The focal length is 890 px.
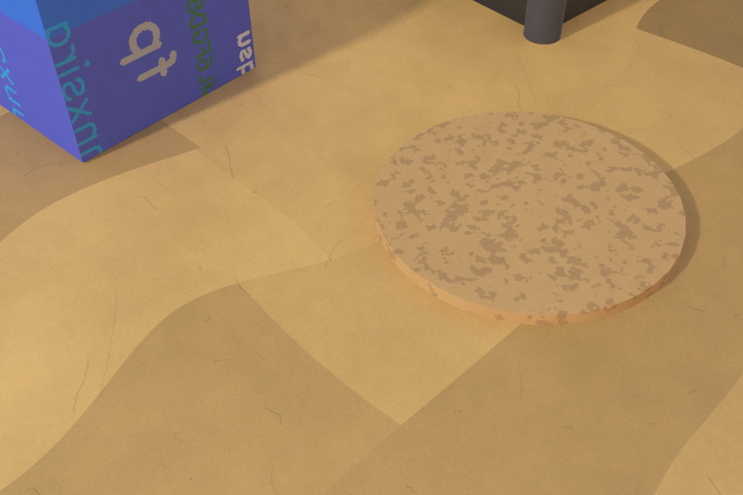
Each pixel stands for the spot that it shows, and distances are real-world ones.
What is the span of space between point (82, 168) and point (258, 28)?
9.8cm

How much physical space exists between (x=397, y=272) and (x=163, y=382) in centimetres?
6.9

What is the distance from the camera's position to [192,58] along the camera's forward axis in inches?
11.54

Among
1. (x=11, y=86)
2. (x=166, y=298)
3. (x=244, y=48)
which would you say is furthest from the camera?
(x=244, y=48)

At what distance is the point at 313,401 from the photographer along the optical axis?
21.3 centimetres

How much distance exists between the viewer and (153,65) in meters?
0.282

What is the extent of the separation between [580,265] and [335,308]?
0.221 ft

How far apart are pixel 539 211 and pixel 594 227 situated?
0.053 feet

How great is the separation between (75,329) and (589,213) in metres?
0.145

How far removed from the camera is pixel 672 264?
0.788 feet

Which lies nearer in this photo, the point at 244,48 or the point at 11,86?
the point at 11,86

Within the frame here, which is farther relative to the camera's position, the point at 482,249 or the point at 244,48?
the point at 244,48

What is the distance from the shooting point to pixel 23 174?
0.905 feet

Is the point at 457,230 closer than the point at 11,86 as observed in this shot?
Yes

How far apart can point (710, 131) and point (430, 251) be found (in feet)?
0.367

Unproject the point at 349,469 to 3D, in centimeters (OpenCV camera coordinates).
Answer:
(-0.5, 5.0, 20.0)

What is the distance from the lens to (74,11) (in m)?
0.251

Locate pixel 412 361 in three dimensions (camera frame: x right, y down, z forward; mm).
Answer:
(10, 28, 222)

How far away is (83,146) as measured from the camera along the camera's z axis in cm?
27.6

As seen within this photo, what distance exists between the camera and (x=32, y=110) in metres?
0.284

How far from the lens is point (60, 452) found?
0.666 ft

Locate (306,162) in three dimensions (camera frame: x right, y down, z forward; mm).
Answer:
(-21, -27, 280)

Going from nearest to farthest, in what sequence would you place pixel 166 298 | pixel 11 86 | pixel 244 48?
pixel 166 298 → pixel 11 86 → pixel 244 48
